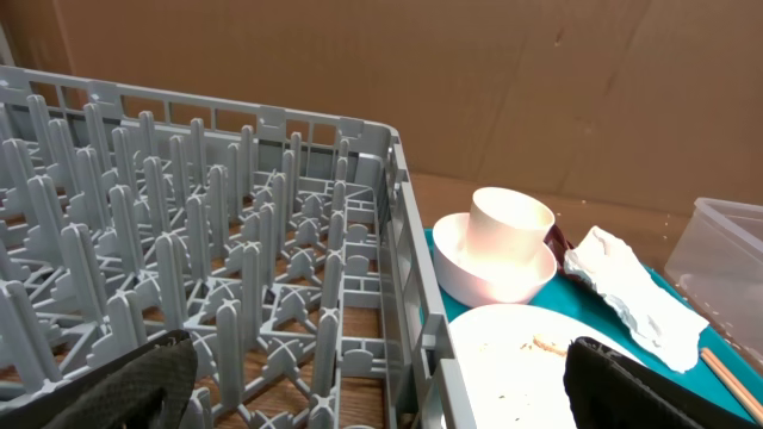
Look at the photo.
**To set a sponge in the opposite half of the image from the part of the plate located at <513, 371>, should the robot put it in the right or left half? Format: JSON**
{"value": "left"}

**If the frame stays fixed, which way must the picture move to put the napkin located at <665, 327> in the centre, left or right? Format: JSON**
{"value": "left"}

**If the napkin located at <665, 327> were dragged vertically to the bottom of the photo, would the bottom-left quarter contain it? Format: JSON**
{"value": "no"}

